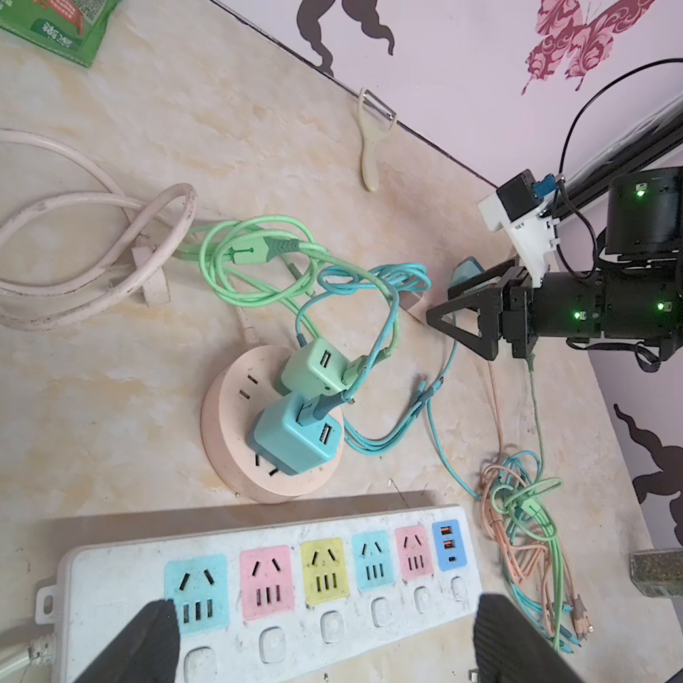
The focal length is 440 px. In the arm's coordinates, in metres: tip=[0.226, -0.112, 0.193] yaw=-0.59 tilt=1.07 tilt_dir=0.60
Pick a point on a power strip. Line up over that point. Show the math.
Power strip: at (293, 596)
Spot straight below the gripper: (120, 624)
Offset right in the picture ≈ 0.090 m
Offset up in the picture ≈ 0.013 m
Picture right, in the arm's axes = (cos(yaw), sin(yaw)) = (cos(-0.59), sin(-0.59)) = (0.831, -0.556)
Picture up, in the arm's axes = (-sin(yaw), cos(yaw)) = (0.556, 0.831)
Move = offset right × picture right + offset up × picture up = 0.090 × (0.831, -0.556) + 0.013 × (0.556, 0.831) = (0.082, -0.039) m
Target = tip + move = (0.226, -0.112) + (0.082, -0.039) = (0.308, -0.151) m
Length of the move = √(0.082² + (-0.039)²) = 0.091 m
Already lined up (within 0.02 m)? 0.091 ≥ 0.02, so no
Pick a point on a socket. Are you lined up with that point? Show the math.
Socket: at (323, 563)
Spot straight below the gripper: (120, 624)
Offset right in the picture ≈ 0.111 m
Offset up in the picture ≈ 0.031 m
Picture right, in the arm's axes = (cos(yaw), sin(yaw)) = (cos(-0.59), sin(-0.59)) = (0.831, -0.556)
Picture up, in the arm's axes = (-sin(yaw), cos(yaw)) = (0.556, 0.831)
Move = offset right × picture right + offset up × picture up = 0.111 × (0.831, -0.556) + 0.031 × (0.556, 0.831) = (0.109, -0.036) m
Target = tip + move = (0.226, -0.112) + (0.109, -0.036) = (0.335, -0.148) m
Length of the move = √(0.109² + (-0.036)²) = 0.115 m
Lined up (within 0.02 m)? 0.115 ≥ 0.02, so no
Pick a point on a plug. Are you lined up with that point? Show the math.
Plug: at (297, 440)
Spot straight below the gripper: (120, 624)
Offset right in the picture ≈ 0.064 m
Offset up in the picture ≈ 0.086 m
Picture right, in the arm's axes = (cos(yaw), sin(yaw)) = (cos(-0.59), sin(-0.59)) = (0.831, -0.556)
Picture up, in the arm's axes = (-sin(yaw), cos(yaw)) = (0.556, 0.831)
Move = offset right × picture right + offset up × picture up = 0.064 × (0.831, -0.556) + 0.086 × (0.556, 0.831) = (0.101, 0.036) m
Target = tip + move = (0.226, -0.112) + (0.101, 0.036) = (0.327, -0.076) m
Length of the move = √(0.101² + 0.036²) = 0.107 m
Lined up (within 0.02 m)? 0.107 ≥ 0.02, so no
